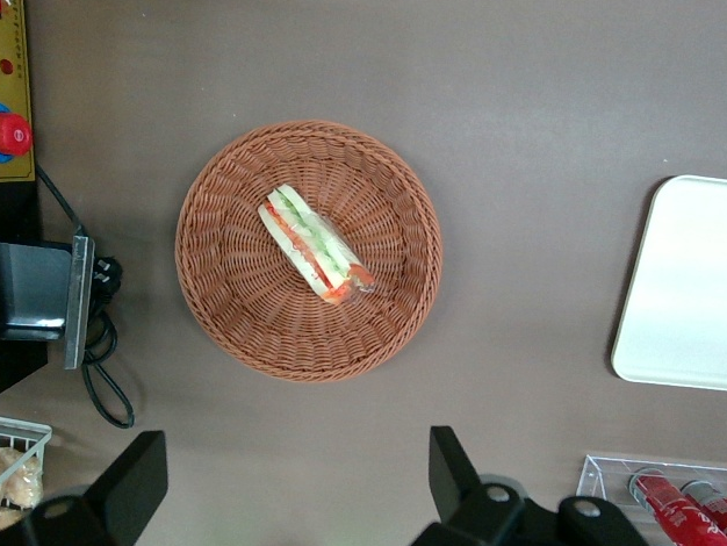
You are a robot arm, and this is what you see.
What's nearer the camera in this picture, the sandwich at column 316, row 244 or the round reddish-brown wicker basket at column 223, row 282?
sandwich
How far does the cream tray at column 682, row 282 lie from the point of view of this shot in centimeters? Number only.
56.1
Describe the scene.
A wrapped sandwich sits in a round woven basket on a plain grey surface, seen from above. Around it are a white tray, a clear container with red cans, a white basket holding pale items, and a yellow panel with a red button. Black gripper fingers reach in from the bottom edge.
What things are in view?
There is a wicker basket, a wrapped sandwich, a white tray, red cans in a clear container, a white basket with pale items, a red button on a yellow panel, a black cable, a metal object and black gripper fingers.
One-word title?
Sandwich
